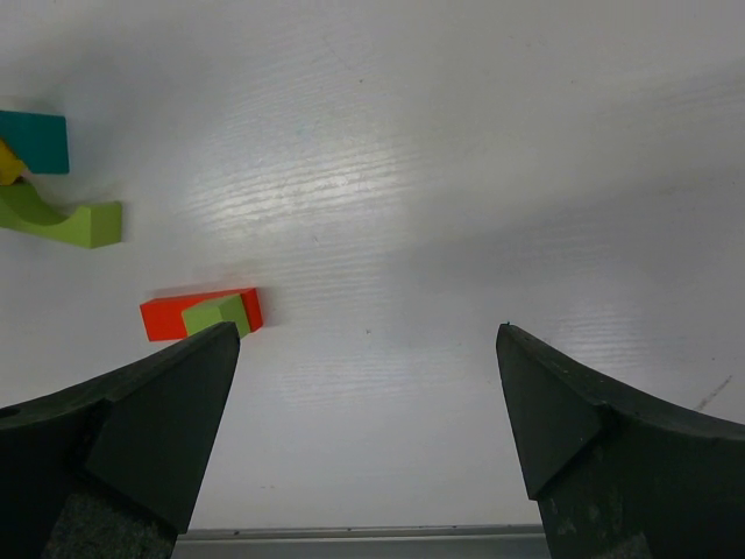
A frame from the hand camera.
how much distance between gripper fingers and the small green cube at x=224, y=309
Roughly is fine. 5 inches.
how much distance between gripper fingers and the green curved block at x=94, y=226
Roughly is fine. 8 inches.
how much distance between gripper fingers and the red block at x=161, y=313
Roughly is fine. 7 inches.
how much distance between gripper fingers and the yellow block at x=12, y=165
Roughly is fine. 10 inches.
